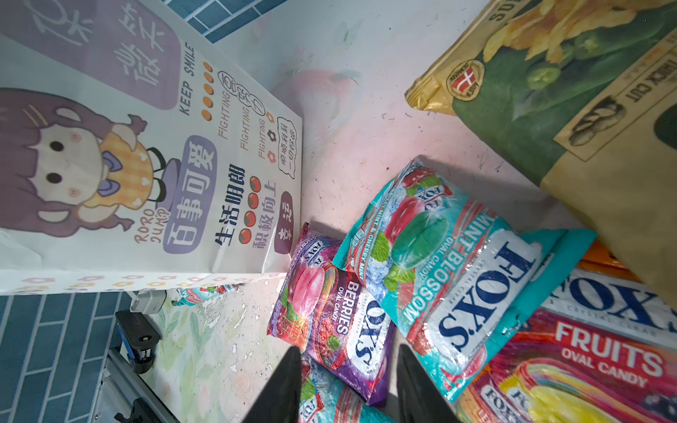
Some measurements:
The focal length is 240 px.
What's the distance from my viewpoint to the purple pouch at (340, 322) (mm)?
238
is the spot at pixel (62, 60) nearer to camera compared to the spot at pixel (302, 16)
Yes
How far into the scene is the spot at pixel (331, 348), counting from the camera (mm)?
238
Can you see whether the spot at pixel (72, 19) or the spot at pixel (206, 30) is farther from the camera?
spot at pixel (206, 30)
